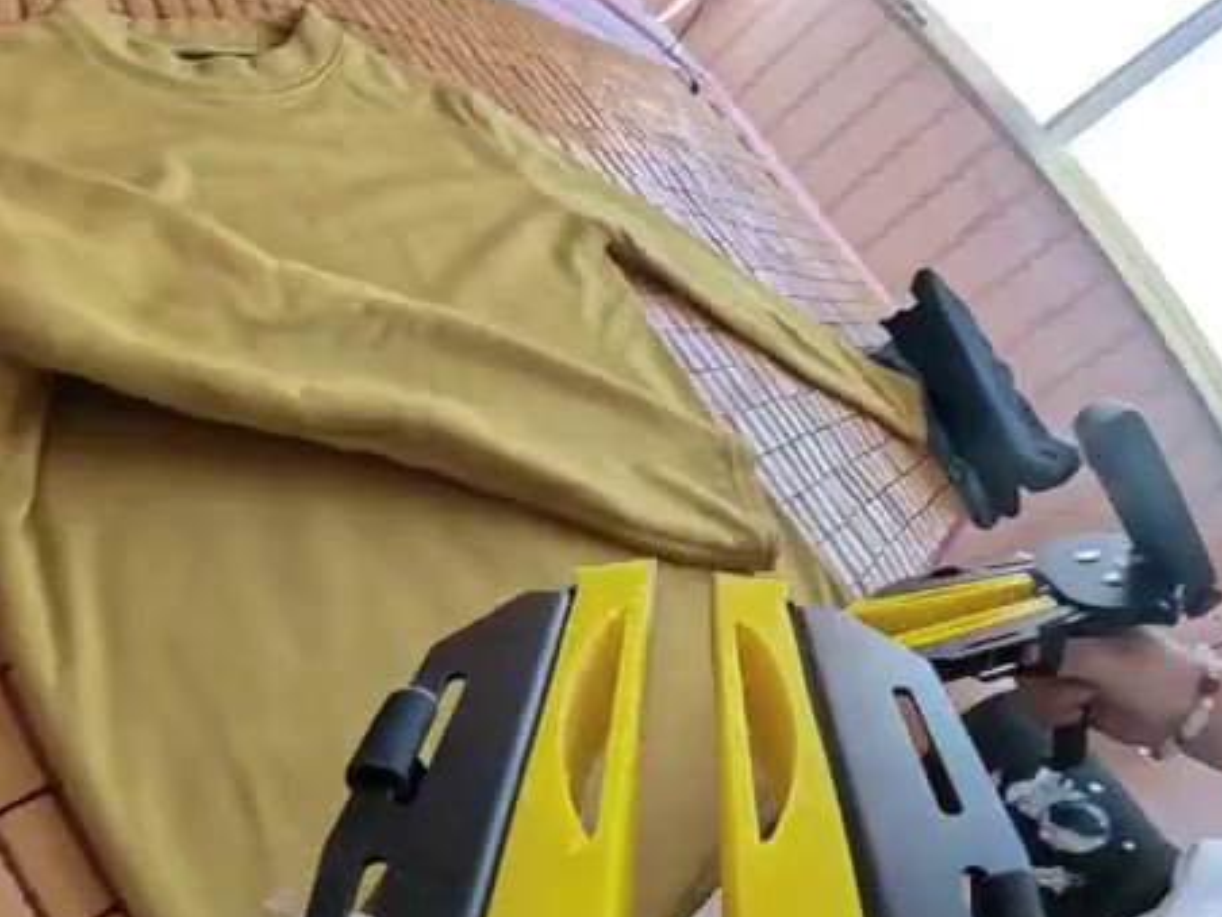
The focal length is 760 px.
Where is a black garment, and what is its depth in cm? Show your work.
Position in the image: (982, 428)
Opposite edges: (894, 315), (1028, 489)
Size in pixels = √((1028 - 894)² + (489 - 315)²) = 220 px
Physical size ≈ 26.5 cm
Distance from the camera = focal length · physical size / size in pixels = 760 · 26.5 / 220 = 91.5 cm
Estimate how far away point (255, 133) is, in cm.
33.3
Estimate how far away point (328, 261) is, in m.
0.330
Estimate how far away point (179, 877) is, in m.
0.163
